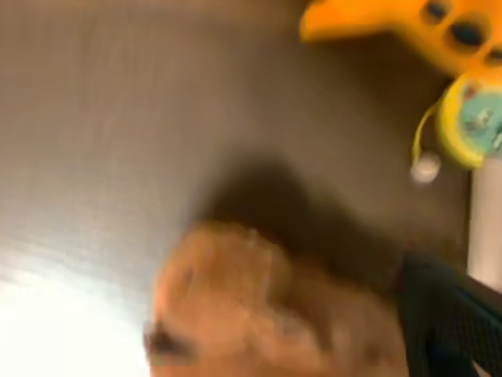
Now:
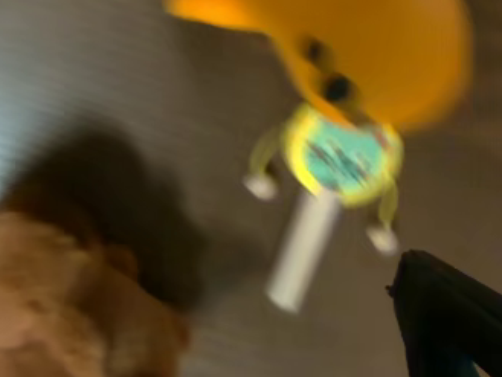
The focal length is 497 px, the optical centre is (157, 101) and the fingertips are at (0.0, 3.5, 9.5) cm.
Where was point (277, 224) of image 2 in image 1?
[455, 207]
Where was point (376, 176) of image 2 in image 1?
out of view
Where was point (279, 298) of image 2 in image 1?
[482, 276]
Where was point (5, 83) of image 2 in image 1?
[175, 135]
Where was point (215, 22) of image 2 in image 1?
[342, 30]
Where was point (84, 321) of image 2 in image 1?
[291, 316]
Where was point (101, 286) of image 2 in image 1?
[299, 285]
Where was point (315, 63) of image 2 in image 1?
[443, 21]
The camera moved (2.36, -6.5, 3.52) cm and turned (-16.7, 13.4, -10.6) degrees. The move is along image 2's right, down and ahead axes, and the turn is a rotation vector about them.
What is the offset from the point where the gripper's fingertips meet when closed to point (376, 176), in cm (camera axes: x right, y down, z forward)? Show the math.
Match in image 1: out of view, so can't triangulate
Estimated depth ~ 22.7 cm
Right of the camera = (x - centre x) * depth / focal length = (376 - 157) * 22.7 / 497 = 10.0 cm
Down from the camera = (y - centre y) * depth / focal length = (176 - 101) * 22.7 / 497 = 3.4 cm
Offset = (right, down, depth) - fingertips = (10.0, 3.4, 22.7) - (0.0, 3.5, 9.5) = (10.0, -0.1, 13.2) cm
Between the fingers? no
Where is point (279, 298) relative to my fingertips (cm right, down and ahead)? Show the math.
Match in image 1: (482, 276)
Lens distortion: small
Corrected for the turn = (482, 276) rotated by (16.7, -13.4, 10.6) degrees = (303, 152)
Disparity in y = 152 - 298 = -146 px
Pixels from centre = 152 - 101 = 51 px
Depth = (focal length * move down - pixels from centre * move ahead) / disparity = (497 * (-6.5) - 51 * 3.52) / (-146) = (-3230.5 - 179.52) / (-146) = -3410.02 / (-146) = 23.4 cm
Right of the camera = (x - centre x) * depth / focal length = (279 - 157) * 23.4 / 497 = 5.7 cm
Down from the camera = (y - centre y) * depth / focal length = (298 - 101) * 23.4 / 497 = 9.3 cm
Offset = (right, down, depth) - fingertips = (5.7, 9.3, 23.4) - (0.0, 3.5, 9.5) = (5.7, 5.8, 13.9) cm
Between the fingers? no
